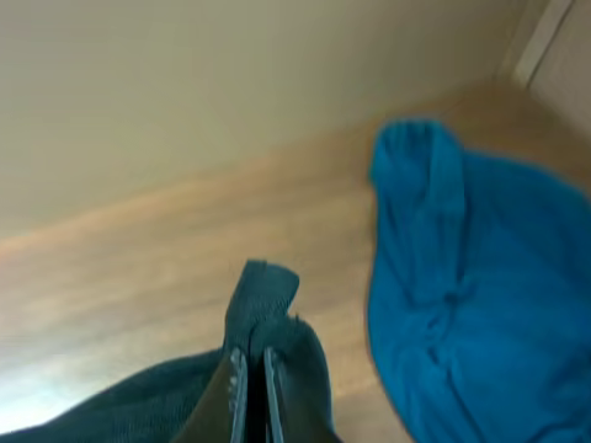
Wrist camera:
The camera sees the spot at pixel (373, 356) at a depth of eighteen inches.
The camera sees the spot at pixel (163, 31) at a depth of seventeen inches.
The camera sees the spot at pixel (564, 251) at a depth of nineteen inches.
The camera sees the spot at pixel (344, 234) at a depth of twenty-two inches.
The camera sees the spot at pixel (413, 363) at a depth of seventeen inches.
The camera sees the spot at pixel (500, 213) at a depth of twenty-one inches.
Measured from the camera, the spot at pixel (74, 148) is twenty-one inches away.
